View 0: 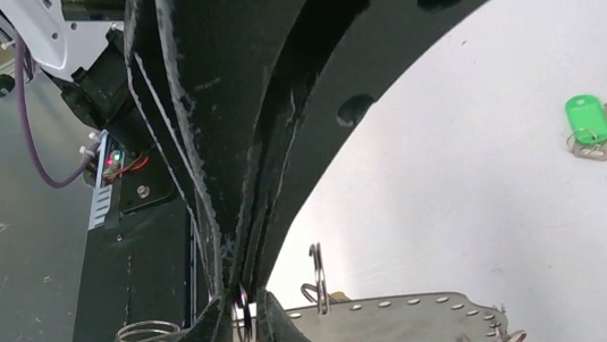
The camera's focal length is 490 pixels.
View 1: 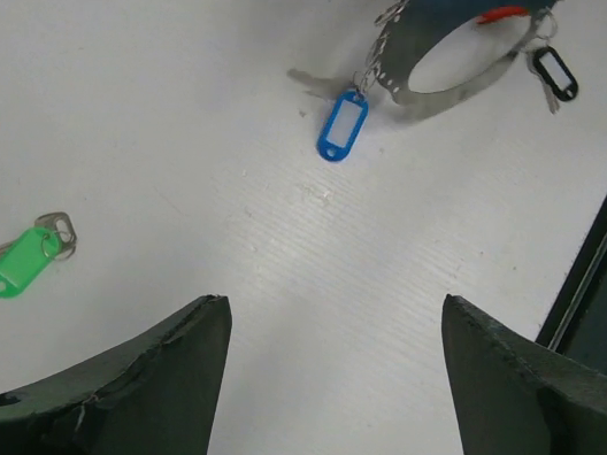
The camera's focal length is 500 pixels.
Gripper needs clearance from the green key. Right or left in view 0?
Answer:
left
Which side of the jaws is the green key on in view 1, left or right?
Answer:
left
